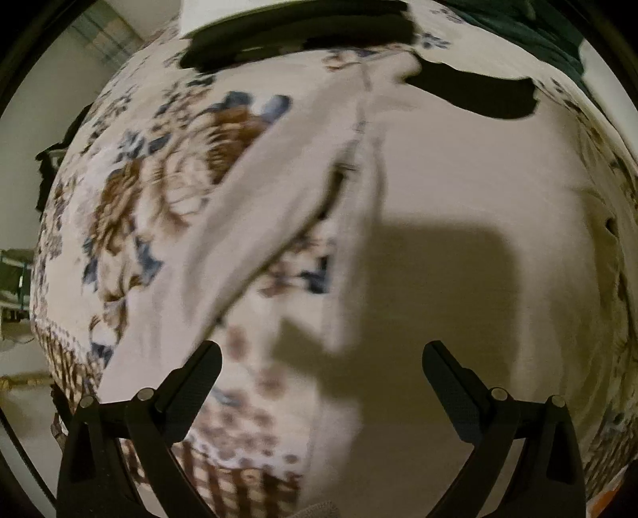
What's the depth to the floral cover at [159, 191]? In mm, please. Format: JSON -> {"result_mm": 224}
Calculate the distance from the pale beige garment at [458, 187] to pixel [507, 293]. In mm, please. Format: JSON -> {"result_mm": 88}
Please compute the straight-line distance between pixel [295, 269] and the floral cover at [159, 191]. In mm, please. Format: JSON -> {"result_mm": 192}
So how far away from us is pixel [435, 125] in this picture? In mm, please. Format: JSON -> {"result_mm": 182}
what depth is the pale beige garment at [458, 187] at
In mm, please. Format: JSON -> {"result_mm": 160}
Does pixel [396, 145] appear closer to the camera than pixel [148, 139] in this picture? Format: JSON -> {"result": true}
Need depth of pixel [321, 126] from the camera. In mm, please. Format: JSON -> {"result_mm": 210}
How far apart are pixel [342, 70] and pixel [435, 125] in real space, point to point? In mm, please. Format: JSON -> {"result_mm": 140}
